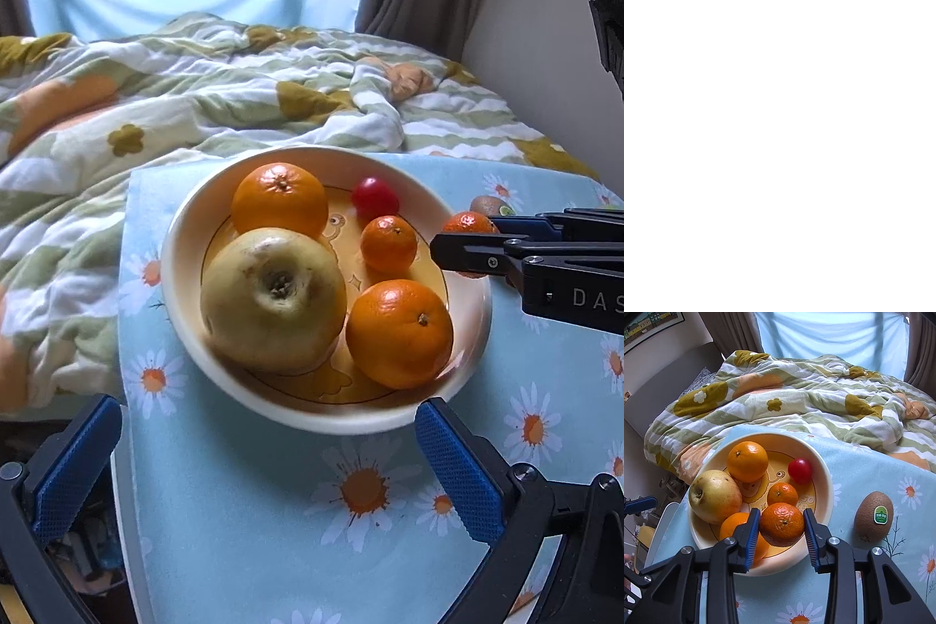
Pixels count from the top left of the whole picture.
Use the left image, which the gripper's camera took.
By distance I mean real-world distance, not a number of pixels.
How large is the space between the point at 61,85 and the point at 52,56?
0.503 ft

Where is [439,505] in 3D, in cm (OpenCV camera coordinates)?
(7.7, 11.2, 17.1)

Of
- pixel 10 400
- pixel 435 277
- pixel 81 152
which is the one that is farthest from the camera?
pixel 81 152

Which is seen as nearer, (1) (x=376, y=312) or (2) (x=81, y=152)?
(1) (x=376, y=312)

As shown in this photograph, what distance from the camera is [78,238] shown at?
0.411 metres

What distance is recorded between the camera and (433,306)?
6.62 inches

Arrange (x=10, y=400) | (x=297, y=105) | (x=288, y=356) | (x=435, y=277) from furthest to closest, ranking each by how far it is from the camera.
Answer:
(x=297, y=105), (x=10, y=400), (x=435, y=277), (x=288, y=356)

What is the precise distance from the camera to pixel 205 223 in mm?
208

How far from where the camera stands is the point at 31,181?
16.03 inches

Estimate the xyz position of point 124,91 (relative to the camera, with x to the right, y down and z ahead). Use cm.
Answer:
(-39.2, -48.0, 55.8)

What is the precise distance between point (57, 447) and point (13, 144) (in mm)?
695

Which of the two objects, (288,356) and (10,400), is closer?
(288,356)

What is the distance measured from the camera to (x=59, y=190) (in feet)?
1.452

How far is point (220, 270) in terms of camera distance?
0.148 meters

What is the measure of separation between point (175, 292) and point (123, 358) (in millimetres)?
53

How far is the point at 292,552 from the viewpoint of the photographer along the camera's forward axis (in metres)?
0.148

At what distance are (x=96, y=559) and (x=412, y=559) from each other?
63.5 centimetres

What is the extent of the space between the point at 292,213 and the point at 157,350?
11.0 cm

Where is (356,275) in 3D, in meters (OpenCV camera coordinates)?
(0.029, -0.023, 0.225)

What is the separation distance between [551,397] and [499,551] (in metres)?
0.224

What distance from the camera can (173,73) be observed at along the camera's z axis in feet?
1.979

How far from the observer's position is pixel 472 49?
3.279 ft

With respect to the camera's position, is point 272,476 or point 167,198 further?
point 167,198
